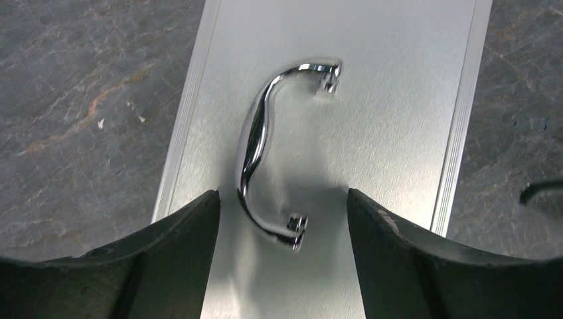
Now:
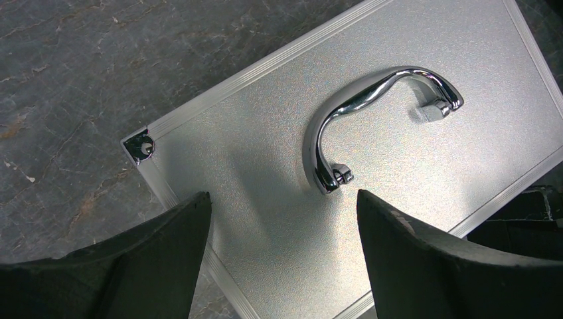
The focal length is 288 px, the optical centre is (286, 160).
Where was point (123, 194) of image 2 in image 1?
hidden
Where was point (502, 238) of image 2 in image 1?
out of view
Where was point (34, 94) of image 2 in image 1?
[161, 48]
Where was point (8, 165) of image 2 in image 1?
[128, 104]
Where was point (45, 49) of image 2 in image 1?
[178, 13]
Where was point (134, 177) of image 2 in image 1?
hidden
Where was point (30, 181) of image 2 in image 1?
[141, 120]
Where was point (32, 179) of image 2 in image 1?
[143, 120]
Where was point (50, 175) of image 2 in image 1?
[156, 119]
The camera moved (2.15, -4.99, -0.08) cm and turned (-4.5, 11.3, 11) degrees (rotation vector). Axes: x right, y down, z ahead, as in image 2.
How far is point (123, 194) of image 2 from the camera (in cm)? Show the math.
Match in image 1: hidden, so can't triangulate
Estimated depth ≈ 29.2 cm
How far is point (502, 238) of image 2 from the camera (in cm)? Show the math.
Match in image 1: out of view, so can't triangulate
Estimated depth ≈ 23.0 cm
